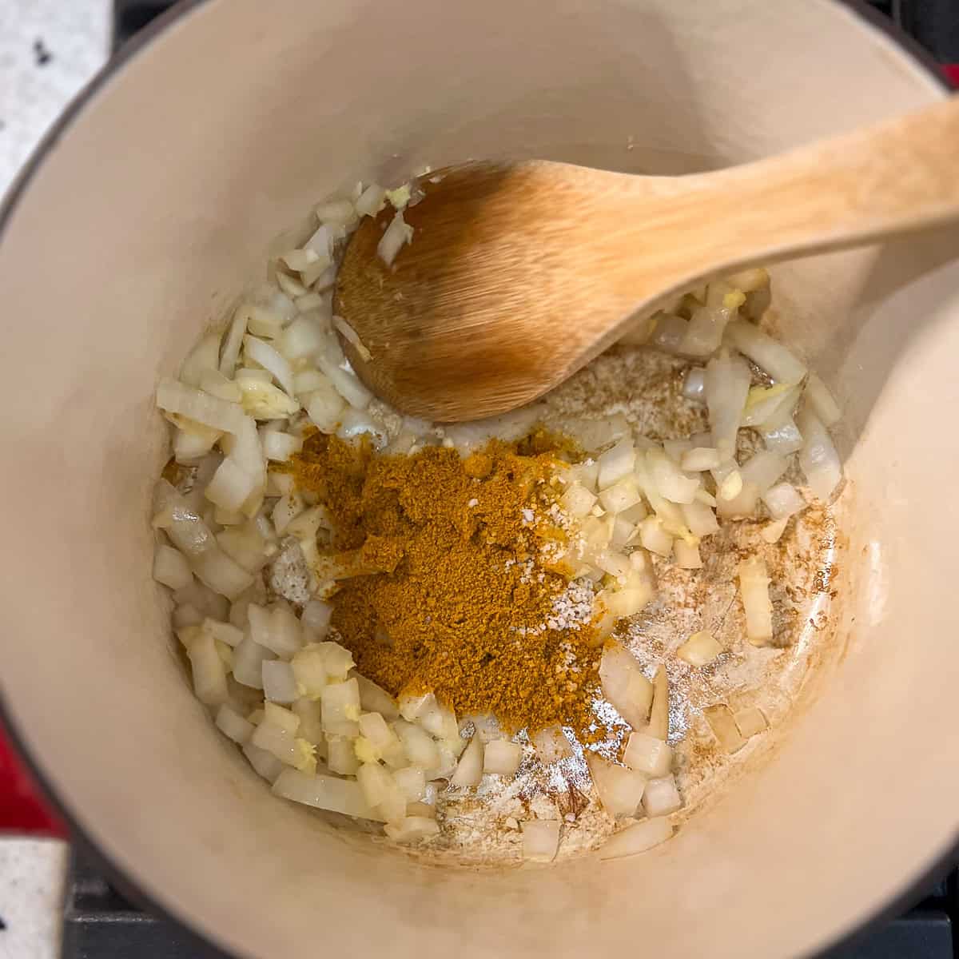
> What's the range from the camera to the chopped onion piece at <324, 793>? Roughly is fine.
around 32 cm
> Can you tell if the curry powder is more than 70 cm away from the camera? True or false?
false
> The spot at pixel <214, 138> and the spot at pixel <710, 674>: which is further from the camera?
the spot at pixel <710, 674>
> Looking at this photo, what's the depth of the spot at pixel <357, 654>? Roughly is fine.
around 34 cm
